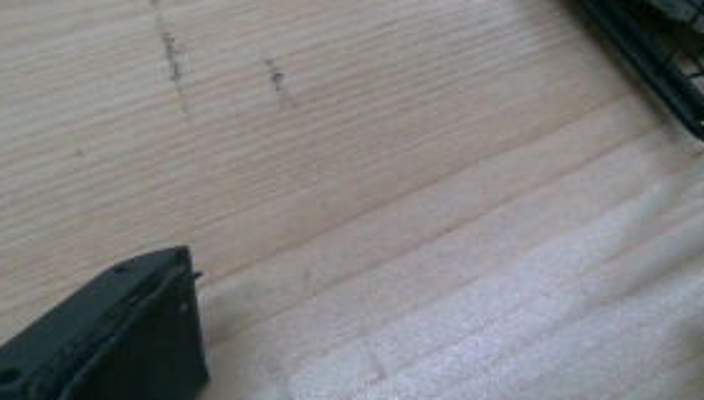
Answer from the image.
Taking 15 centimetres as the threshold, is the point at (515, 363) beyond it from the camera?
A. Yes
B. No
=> B
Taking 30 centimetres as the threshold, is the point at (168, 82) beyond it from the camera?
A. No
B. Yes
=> A
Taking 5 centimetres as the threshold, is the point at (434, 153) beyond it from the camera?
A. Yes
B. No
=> A
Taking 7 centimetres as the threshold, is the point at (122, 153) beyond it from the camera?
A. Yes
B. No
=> A
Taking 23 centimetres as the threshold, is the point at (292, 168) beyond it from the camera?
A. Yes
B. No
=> B
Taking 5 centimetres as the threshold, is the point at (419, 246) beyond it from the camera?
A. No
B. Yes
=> B
